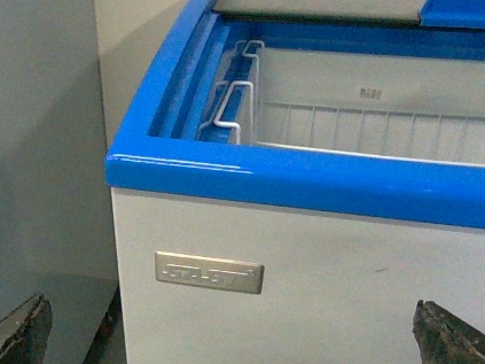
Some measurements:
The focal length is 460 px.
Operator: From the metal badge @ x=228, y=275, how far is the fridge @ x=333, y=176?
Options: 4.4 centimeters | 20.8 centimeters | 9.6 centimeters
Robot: 9.6 centimeters
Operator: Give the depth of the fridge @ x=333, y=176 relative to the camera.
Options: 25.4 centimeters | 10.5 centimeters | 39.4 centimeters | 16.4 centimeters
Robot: 25.4 centimeters
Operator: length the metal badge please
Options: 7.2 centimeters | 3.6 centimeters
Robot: 7.2 centimeters
